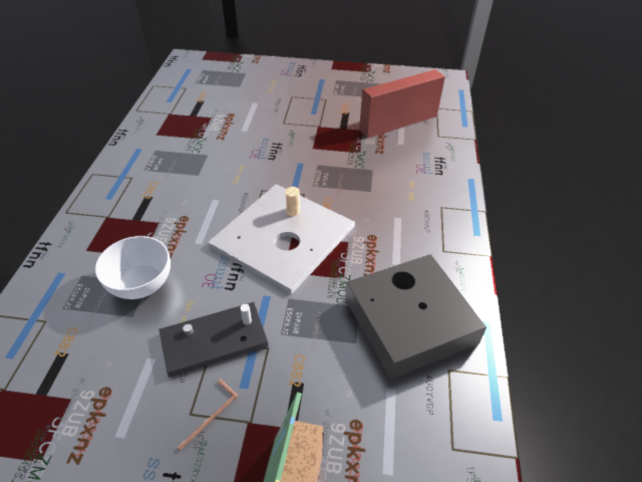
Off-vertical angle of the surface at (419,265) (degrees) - 90 degrees
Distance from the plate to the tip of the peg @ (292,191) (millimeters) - 39 mm
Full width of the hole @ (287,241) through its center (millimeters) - 36 mm
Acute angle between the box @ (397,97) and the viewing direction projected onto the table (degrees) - 61 degrees
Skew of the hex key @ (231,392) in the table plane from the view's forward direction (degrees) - 40 degrees
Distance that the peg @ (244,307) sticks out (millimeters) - 28 mm
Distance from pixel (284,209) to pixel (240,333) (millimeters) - 221 mm
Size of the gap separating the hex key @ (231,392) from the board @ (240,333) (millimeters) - 24 mm
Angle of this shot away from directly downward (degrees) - 44 degrees
